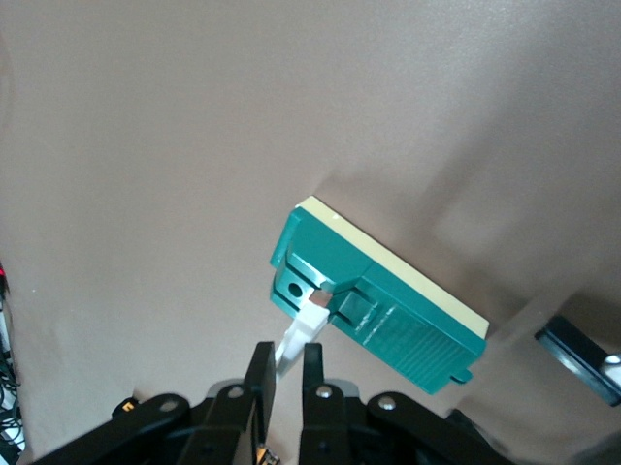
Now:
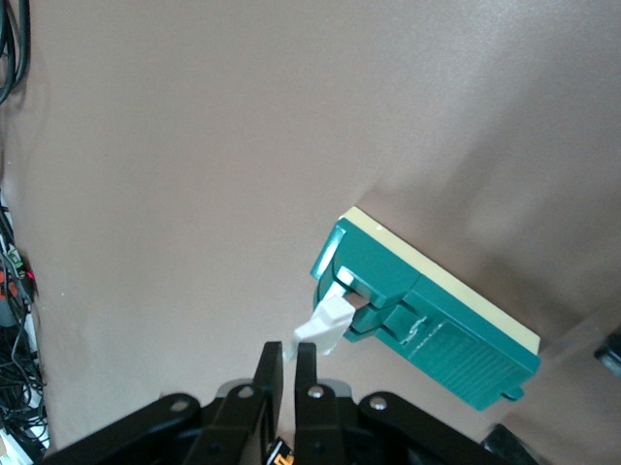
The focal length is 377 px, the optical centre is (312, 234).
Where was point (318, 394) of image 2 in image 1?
on the gripper
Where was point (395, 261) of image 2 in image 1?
[349, 248]
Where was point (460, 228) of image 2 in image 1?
[412, 216]
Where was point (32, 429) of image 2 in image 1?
[7, 431]
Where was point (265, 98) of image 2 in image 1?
[224, 89]
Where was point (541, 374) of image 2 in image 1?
[487, 357]
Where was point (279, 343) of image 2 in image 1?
moved
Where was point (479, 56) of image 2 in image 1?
[423, 46]
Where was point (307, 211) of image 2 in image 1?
[268, 202]
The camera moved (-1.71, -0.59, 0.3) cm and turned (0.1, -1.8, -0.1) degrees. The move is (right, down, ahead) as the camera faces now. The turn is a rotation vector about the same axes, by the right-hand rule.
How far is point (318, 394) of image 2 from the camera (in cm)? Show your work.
Match in image 1: it moves with the camera, so can't triangulate
Depth ≈ 11.8 cm
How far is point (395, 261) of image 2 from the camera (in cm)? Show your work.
Match in image 1: (349, 248)
Lens distortion: small
Without the rotation = (349, 248) rotated by (-0.1, 1.8, 0.1) degrees = (361, 249)
Disparity in x = 361 − 395 = -34 px
Pixels from centre = 361 − 312 = 49 px
Depth = (focal length × move right − pixels from centre × move ahead) ÷ disparity = (377 × (-1.71) − 49 × 0.3) ÷ (-34) = (-644.67 − 14.7) ÷ (-34) = -659.37 ÷ (-34) = 19.4 cm
